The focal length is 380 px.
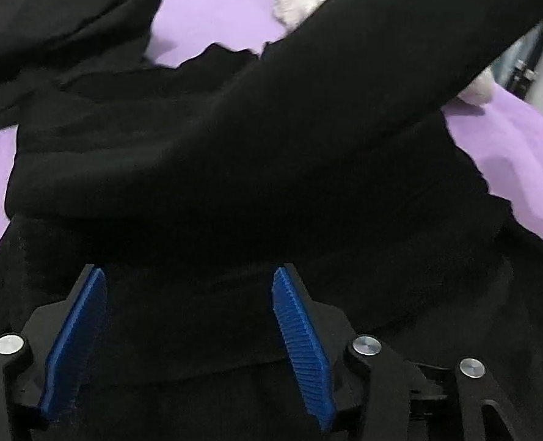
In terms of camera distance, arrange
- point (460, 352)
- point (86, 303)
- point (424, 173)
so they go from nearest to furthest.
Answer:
point (86, 303) < point (460, 352) < point (424, 173)

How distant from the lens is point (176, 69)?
428 millimetres

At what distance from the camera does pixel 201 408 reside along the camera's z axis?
215 mm

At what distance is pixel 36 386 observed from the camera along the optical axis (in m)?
0.063

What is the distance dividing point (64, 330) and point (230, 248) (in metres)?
0.206

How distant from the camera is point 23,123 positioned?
1.037 ft

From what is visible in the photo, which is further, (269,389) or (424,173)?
(424,173)

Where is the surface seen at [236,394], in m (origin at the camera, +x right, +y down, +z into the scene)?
(-0.018, 0.112, 0.226)

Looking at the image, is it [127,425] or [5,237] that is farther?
[5,237]

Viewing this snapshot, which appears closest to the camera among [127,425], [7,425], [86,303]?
[7,425]

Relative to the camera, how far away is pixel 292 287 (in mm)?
112

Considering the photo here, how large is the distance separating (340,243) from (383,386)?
24.2 cm

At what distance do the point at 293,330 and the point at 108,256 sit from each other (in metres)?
0.193

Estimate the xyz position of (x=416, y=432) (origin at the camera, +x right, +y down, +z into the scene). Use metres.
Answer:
(0.114, 0.153, 0.232)

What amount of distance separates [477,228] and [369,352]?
33.5 cm

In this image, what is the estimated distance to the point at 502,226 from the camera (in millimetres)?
355

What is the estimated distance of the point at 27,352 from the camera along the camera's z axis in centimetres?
6.7

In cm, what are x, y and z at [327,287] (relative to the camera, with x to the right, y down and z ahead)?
(4.4, 5.1, 28.7)

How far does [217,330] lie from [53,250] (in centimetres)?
12.3

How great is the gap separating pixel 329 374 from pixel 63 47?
1.511ft

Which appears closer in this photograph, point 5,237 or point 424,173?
point 5,237

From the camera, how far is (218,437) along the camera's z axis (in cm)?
20.6

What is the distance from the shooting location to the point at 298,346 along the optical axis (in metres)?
0.099
